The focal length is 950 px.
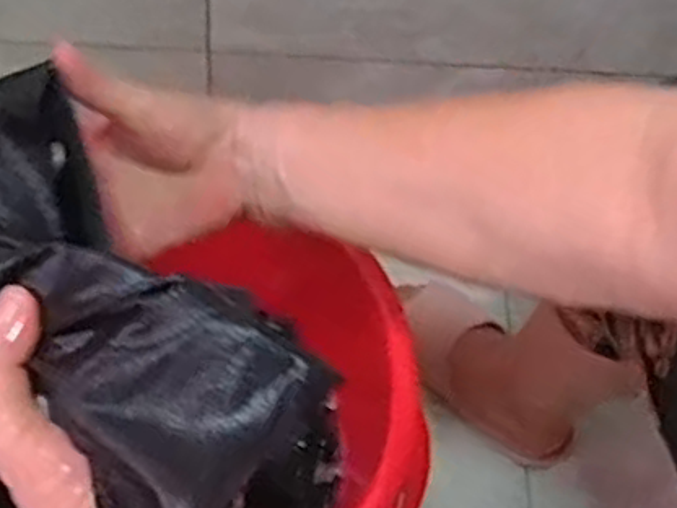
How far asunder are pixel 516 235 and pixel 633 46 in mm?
429

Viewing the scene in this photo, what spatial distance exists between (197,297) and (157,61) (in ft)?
1.739

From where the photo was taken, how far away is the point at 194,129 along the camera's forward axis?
0.506 metres

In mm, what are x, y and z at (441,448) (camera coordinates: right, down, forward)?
(100, 190, 933)

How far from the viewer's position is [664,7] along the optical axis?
766mm

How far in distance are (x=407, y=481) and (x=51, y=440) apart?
0.275 meters

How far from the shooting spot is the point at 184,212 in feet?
1.705

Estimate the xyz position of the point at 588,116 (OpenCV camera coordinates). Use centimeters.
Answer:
(11.0, -6.1, 42.3)

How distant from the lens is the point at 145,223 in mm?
528

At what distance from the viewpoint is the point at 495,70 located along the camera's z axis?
0.828 meters

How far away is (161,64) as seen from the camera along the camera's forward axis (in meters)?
0.823

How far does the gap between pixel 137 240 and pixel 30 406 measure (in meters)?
0.193

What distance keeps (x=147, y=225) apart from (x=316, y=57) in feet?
1.129

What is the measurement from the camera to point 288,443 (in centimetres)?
71.7

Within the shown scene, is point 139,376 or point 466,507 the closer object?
point 139,376

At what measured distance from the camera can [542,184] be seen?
42.9cm

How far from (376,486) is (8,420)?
0.271m

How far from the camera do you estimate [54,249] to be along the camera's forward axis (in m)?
0.362

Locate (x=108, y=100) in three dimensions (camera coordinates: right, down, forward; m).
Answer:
(-0.117, -0.078, 0.478)
